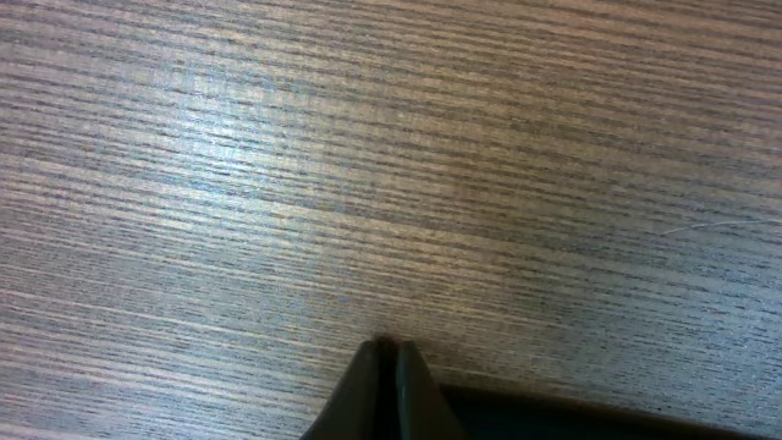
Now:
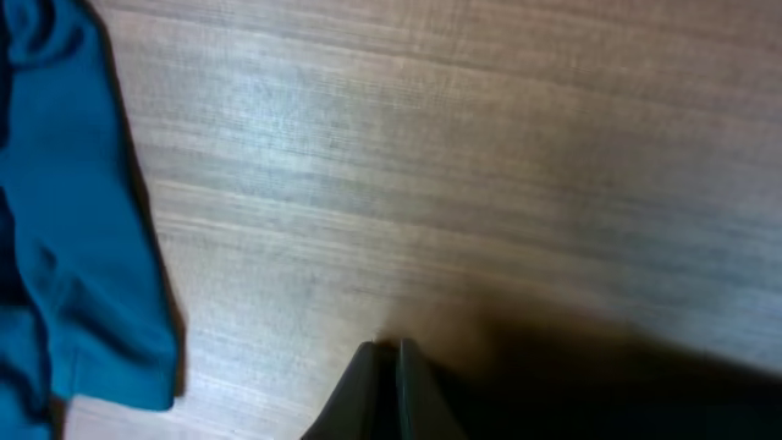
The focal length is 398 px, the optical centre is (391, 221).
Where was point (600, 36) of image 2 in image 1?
[605, 170]
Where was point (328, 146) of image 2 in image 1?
[170, 343]
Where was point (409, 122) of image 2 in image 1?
[304, 306]
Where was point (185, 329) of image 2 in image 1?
out of view
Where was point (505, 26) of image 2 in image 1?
[453, 153]
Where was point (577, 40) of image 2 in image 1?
[569, 177]
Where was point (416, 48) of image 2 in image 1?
[309, 187]
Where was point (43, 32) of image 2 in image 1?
out of view
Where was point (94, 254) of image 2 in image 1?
out of view
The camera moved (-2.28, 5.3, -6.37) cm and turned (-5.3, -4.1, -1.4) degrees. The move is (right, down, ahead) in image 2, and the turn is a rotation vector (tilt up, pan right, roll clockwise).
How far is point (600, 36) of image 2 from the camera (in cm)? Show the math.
Match in image 1: (605, 170)
Lens distortion: small
With the camera's turn undone = (605, 170) rotated by (5.3, 4.1, 1.4) degrees = (649, 135)
Shift in y = 135 − 36 = 99 px
Pixels from centre = 135 − 221 = -86 px
Depth = (focal length × move down − pixels from centre × move ahead) ÷ shift = (398 × 5.3 − (-86) × (-6.37)) ÷ 99 = (2109.4 − 547.82) ÷ 99 = 1561.58 ÷ 99 = 15.8 cm
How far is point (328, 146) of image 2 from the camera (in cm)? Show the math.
Match in image 1: (170, 343)
Lens distortion: small
With the camera's turn undone = (170, 343) rotated by (5.3, 4.1, 1.4) degrees = (208, 295)
Shift in y = 295 − 146 = 149 px
Pixels from centre = 295 − 221 = 74 px
Depth = (focal length × move down − pixels from centre × move ahead) ÷ shift = (398 × 5.3 − 74 × (-6.37)) ÷ 149 = (2109.4 − (-471.38)) ÷ 149 = 2580.78 ÷ 149 = 17.3 cm
